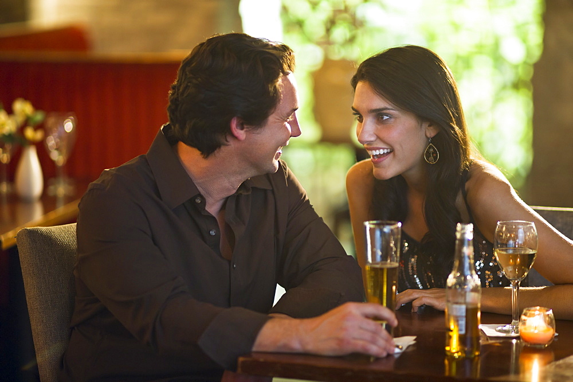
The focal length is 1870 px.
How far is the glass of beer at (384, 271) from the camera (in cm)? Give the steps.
Edges: (383, 220), (383, 306)
Actual size: about 14.6 cm
Apparent size = 306 - 220 = 86 px
Depth = focal length * actual size / apparent size = 1870 * 14.6 / 86 = 317.5 cm
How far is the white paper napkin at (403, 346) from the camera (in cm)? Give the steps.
Edges: (393, 341), (415, 341)
Actual size: about 3.9 cm
Apparent size = 415 - 393 = 22 px
Depth = focal length * actual size / apparent size = 1870 * 3.9 / 22 = 331.5 cm
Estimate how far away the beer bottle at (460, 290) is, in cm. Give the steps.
Edges: (464, 223), (462, 357)
Actual size: about 22.6 cm
Apparent size = sqrt((464 - 462)^2 + (357 - 223)^2) = 134 px
Depth = focal length * actual size / apparent size = 1870 * 22.6 / 134 = 315.4 cm
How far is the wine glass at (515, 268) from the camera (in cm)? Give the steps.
Edges: (515, 220), (515, 334)
Actual size: about 20.2 cm
Apparent size = 334 - 220 = 114 px
Depth = focal length * actual size / apparent size = 1870 * 20.2 / 114 = 331.4 cm
